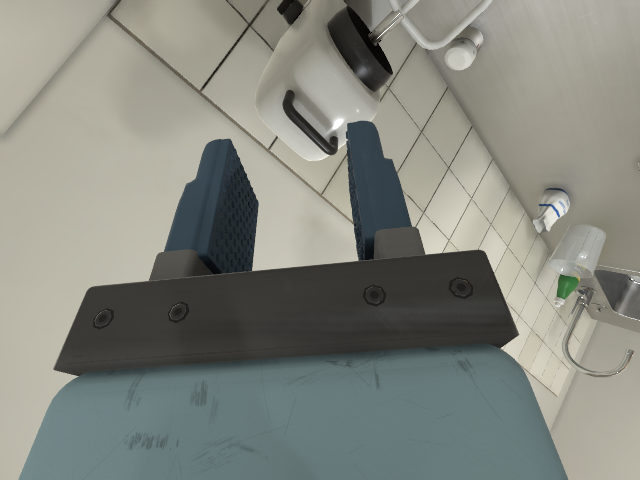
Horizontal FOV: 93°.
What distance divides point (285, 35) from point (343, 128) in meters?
0.184

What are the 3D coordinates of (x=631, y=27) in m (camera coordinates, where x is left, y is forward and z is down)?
(-0.514, 0.498, -0.351)

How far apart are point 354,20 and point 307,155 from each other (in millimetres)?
162

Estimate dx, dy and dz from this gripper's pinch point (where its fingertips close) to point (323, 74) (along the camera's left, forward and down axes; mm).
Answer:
(-13, 172, -134)

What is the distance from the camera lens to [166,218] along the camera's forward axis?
1.691 feet

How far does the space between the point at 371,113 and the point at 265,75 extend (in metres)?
0.129

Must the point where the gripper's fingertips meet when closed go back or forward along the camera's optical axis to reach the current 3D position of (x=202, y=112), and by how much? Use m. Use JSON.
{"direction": "forward", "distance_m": 0.390}

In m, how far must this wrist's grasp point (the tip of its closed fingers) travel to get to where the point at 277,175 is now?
0.492

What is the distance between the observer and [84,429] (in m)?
0.055

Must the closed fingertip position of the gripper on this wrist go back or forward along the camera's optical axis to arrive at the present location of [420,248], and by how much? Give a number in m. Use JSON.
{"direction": "back", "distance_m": 0.052}

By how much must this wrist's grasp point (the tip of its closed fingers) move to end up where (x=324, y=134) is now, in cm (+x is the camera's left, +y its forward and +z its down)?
(-1.5, 21.7, -9.0)

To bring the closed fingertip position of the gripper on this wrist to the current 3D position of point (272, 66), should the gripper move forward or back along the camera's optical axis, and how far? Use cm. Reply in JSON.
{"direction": "forward", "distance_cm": 21.1}

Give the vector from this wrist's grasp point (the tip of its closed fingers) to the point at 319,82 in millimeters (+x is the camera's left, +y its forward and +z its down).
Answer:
(-9, 177, -128)

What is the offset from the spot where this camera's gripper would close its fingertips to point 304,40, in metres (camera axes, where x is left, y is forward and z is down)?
(0.006, 0.175, -0.169)

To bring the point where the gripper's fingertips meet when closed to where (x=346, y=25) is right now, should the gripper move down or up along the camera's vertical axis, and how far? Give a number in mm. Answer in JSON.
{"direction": "up", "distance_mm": 183}

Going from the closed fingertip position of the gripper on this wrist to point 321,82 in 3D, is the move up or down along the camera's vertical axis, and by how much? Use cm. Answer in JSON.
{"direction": "up", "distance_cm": 12.8}

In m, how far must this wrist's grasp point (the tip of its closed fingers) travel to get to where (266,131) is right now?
0.485

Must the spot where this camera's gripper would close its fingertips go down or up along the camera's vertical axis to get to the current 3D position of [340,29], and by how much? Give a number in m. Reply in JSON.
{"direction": "up", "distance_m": 0.181}

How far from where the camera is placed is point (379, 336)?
59 mm

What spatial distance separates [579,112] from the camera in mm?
670
